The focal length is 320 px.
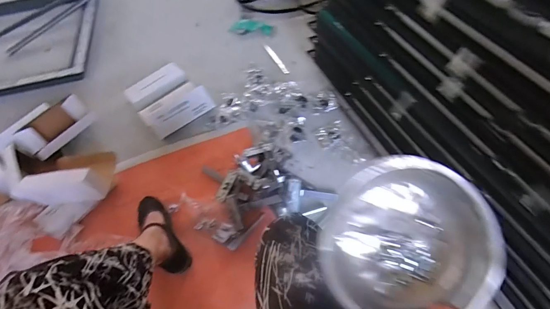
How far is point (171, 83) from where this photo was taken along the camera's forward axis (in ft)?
4.136

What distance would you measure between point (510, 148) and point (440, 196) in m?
0.358

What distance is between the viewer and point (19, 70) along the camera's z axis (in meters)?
1.403

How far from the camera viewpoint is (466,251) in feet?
1.191

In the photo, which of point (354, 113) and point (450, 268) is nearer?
point (450, 268)

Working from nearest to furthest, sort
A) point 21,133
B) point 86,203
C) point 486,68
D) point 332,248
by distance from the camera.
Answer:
1. point 332,248
2. point 486,68
3. point 86,203
4. point 21,133

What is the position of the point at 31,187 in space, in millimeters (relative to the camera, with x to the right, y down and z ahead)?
(-703, 95, 934)

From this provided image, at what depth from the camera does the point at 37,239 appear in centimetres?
90.3

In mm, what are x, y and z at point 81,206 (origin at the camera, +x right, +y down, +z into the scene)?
(-567, 153, 947)

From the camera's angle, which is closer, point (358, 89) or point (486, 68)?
point (486, 68)

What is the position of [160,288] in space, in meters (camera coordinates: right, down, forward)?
(-0.293, 0.342, 0.829)

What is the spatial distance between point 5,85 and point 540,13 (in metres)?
1.614

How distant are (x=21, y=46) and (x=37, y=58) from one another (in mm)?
113

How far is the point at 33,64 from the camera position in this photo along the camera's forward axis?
1411 millimetres

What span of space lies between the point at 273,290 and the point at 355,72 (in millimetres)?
770

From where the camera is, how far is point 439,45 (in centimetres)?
67.4

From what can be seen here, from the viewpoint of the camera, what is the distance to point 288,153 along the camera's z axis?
3.474ft

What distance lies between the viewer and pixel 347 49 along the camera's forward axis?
1009 millimetres

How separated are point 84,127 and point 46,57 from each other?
0.552m

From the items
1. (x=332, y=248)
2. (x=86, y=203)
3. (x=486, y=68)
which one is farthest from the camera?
(x=86, y=203)

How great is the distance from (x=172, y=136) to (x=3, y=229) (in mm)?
519

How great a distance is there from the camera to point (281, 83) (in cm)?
123.0

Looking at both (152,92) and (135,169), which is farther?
(152,92)
